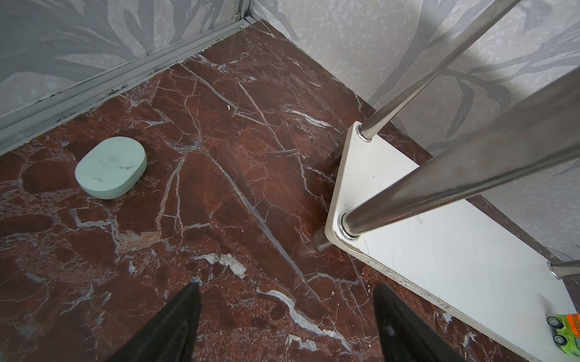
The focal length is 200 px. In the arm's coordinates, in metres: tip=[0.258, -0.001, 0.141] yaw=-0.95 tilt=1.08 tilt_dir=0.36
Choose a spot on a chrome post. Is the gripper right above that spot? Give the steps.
Chrome post: at (530, 140)
Going straight down, the gripper lands at: (227, 307)
Error right in the picture ≈ 0.095 m
Error up in the picture ≈ 0.061 m
Picture right, in the arm's axes = (cos(yaw), sin(yaw)) = (cos(-0.95), sin(-0.95)) = (0.582, -0.813)
Picture up, in the arm's axes = (-sin(yaw), cos(yaw)) = (0.813, 0.582)
Move = error right · picture right + error up · picture up = 0.095 · (0.582, -0.813) + 0.061 · (0.813, 0.582) = (0.105, -0.042) m
Goal = tip + move = (0.258, -0.001) + (0.105, -0.042) = (0.363, -0.043) m
Distance to move = √(0.105² + (-0.042)²) = 0.113 m
Lined up (within 0.02 m)? 0.113 ≥ 0.02, so no
